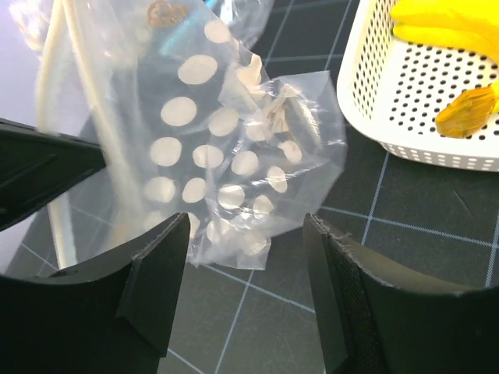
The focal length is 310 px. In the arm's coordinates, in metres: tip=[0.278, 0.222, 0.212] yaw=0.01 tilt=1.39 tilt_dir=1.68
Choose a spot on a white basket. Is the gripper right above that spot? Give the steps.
White basket: pixel (395, 83)
Going straight down, the gripper lands at: (343, 287)
Offset right in the image ≈ 0.094 m
Offset up in the image ≈ 0.219 m
Image right, in the arm's axes = (cos(yaw), sin(yaw)) = (cos(0.01), sin(0.01)) = (1.000, 0.010)
Image up, in the arm's axes = (-sin(yaw), cos(yaw)) = (-0.010, 1.000)
Move = offset right · image right + offset up · image up = 0.094 · (1.000, 0.010) + 0.219 · (-0.010, 1.000) = (0.092, 0.220) m
Target = tip + move = (0.278, 0.222) + (0.092, 0.220) = (0.370, 0.442) m
Length of the move = √(0.092² + 0.220²) = 0.238 m
Lined up (within 0.02 m)? 0.238 ≥ 0.02, so no
